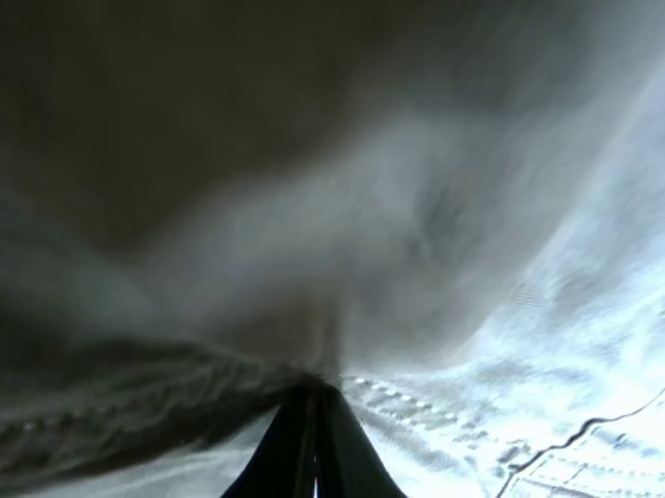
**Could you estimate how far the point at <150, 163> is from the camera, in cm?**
6.9 cm

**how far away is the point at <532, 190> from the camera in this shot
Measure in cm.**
8.9 cm

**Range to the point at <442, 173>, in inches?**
3.3 in

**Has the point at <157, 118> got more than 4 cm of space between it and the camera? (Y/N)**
Y

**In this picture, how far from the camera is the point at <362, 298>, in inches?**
3.7 in

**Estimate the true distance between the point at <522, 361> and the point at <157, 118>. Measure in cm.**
9.7 cm

